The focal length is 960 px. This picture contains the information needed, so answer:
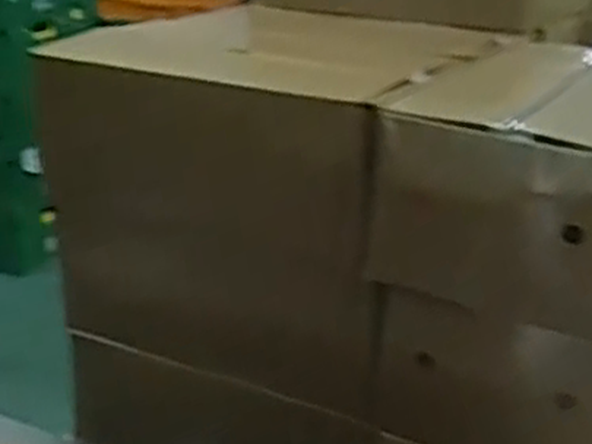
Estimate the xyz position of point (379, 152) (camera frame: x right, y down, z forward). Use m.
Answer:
(0.072, -0.060, 0.827)

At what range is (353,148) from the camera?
0.859 metres

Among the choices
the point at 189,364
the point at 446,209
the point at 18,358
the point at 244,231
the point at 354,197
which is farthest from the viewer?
the point at 18,358

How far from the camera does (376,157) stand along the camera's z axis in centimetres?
83.8

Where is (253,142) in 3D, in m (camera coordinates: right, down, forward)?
(-0.041, -0.077, 0.930)

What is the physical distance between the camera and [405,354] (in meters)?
0.892

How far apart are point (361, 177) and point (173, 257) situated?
26.5cm

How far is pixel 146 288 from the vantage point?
41.78 inches

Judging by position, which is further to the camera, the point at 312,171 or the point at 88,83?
the point at 88,83

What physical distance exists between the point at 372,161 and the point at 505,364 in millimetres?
212

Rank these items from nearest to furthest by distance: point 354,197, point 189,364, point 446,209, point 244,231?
1. point 446,209
2. point 354,197
3. point 244,231
4. point 189,364

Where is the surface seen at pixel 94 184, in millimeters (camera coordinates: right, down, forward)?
(-216, -40, 1047)

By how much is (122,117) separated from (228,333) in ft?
0.830

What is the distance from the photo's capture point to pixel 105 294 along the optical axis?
1.088 m

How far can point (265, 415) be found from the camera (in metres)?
1.015

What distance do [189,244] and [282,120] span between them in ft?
0.639

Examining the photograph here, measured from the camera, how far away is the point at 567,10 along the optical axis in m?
1.317

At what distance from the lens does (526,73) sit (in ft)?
3.166

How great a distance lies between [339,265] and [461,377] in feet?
0.507

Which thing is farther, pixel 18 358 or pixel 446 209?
pixel 18 358

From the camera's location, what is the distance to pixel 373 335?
3.014 feet

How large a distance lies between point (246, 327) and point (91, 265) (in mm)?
196

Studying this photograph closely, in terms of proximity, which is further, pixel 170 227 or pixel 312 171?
pixel 170 227
